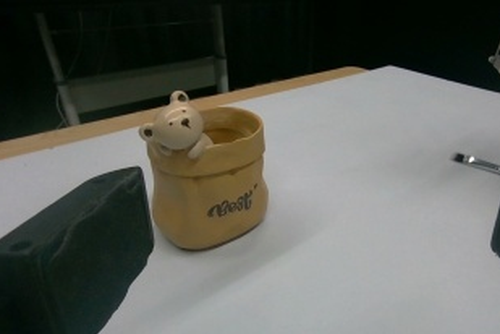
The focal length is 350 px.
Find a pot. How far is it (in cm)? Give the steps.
Position in the image: (206, 184)
Opposite edges: (152, 173), (262, 164)
Size in the image = √((262 − 152)² + (173 − 164)²) = 110 px
Real size ≈ 7.2 cm
Depth = focal length × real size / size in the image = 350 × 7.2 / 110 = 22.9 cm
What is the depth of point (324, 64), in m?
1.572
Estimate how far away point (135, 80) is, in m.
1.678
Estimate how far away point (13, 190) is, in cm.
30.5
